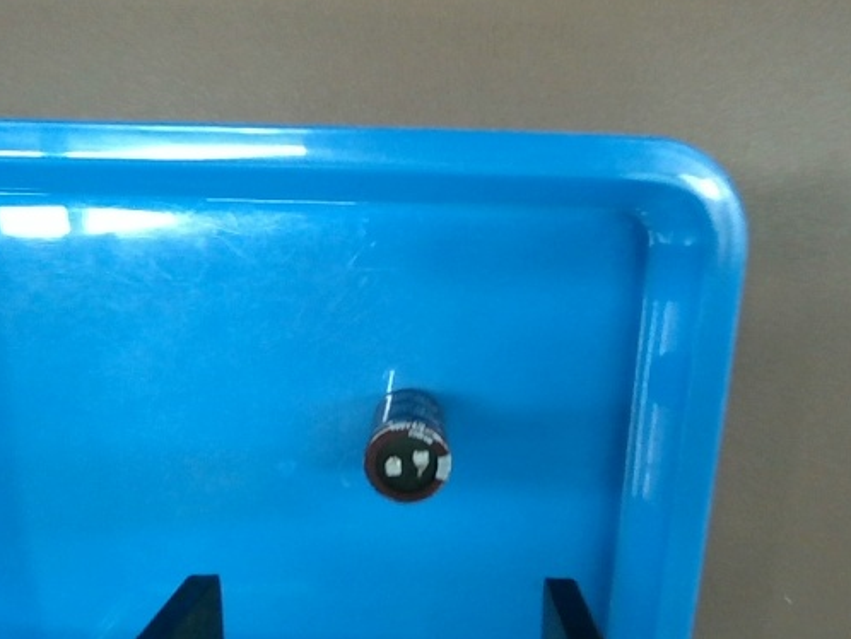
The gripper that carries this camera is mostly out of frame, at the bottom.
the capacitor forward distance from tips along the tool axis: 6.7 cm
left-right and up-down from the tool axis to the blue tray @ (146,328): Left: 10.1 cm; up: 7.1 cm
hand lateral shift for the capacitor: Right: 0.5 cm
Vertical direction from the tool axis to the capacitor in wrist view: Up
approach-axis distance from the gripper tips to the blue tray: 10.7 cm
